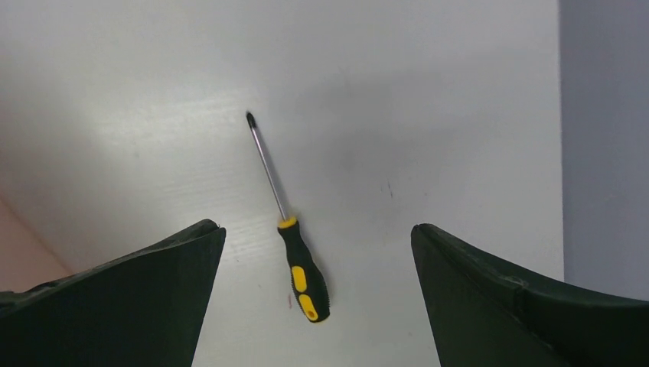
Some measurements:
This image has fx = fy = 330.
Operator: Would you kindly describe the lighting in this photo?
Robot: Rather dim, with soft shadows
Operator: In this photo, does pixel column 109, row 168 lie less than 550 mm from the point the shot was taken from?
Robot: Yes
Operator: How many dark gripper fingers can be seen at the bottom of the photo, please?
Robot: Two gripper fingers
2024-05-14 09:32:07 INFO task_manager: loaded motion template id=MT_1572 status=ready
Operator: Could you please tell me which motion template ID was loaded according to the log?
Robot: The log shows that motion template MT_1572 was loaded.
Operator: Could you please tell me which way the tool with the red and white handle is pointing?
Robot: The tool's handle is actually black and yellow, and its tip points toward the top of the photo, slightly to the left.
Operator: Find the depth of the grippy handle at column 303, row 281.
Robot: 296 mm
